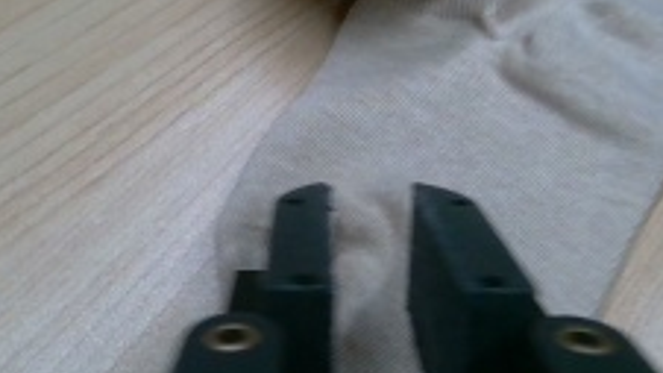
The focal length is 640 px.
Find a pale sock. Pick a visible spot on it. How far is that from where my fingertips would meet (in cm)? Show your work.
Where the fingertips would meet: pixel (362, 245), depth: about 11.4 cm
Pale sock: pixel (500, 89), depth: about 14.6 cm
Forward = object depth - fingertip depth = 14.6 - 11.4 = 3.2 cm
Right of the fingertips: about 3.4 cm
Down from the fingertips: about -3.3 cm
Total distance = sqrt(forward^2 + right^2 + down^2) = sqrt(3.2^2 + 3.4^2 + (-3.3)^2) = 5.7 cm
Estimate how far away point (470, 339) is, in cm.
7.5
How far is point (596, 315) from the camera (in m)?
0.12
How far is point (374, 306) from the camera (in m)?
0.11
